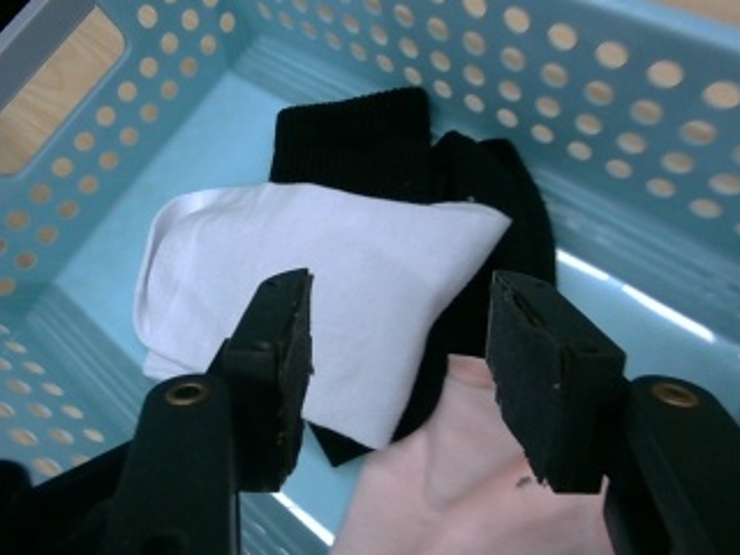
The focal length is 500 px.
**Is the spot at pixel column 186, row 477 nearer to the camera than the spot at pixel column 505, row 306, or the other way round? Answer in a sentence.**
That would be the spot at pixel column 186, row 477.

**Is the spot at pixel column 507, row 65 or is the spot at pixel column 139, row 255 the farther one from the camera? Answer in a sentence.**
The spot at pixel column 139, row 255 is deeper.

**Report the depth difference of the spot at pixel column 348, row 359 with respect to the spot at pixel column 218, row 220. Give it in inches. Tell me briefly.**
Around -1.4 inches, I think.

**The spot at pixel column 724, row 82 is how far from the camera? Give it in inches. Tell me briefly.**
About 5.0 inches.

